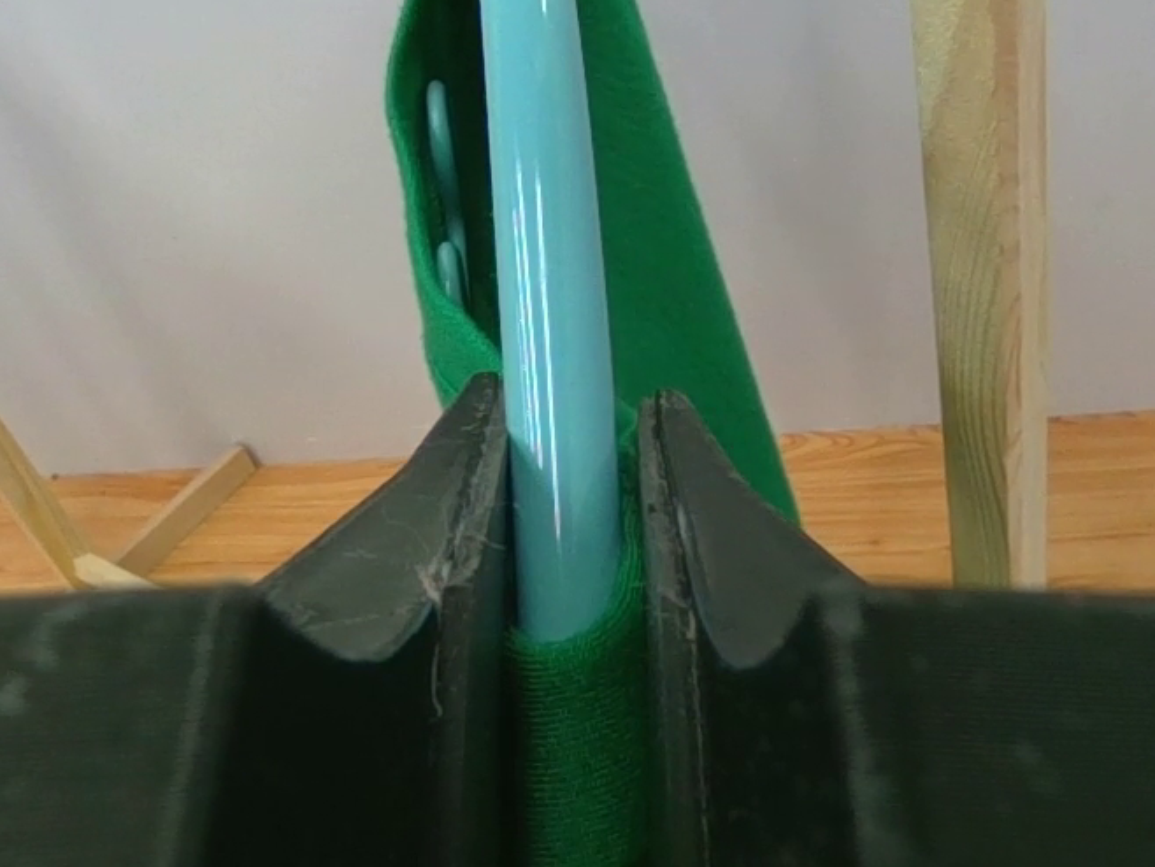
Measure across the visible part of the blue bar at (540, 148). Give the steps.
Real size ≈ 1.1 cm
Edge pixels: (490, 152), (590, 145)
Size in the image = √((590 - 490)² + (152 - 145)²) = 100 px
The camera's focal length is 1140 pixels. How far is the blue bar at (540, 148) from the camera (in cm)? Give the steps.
Depth = focal length · real size / size in the image = 1140 · 1.1 / 100 = 12.5 cm
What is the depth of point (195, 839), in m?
0.03
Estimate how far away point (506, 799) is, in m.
0.09
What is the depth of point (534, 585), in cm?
11.1
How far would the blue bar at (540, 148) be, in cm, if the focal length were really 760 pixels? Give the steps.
Depth = focal length · real size / size in the image = 760 · 1.1 / 100 = 8.4 cm
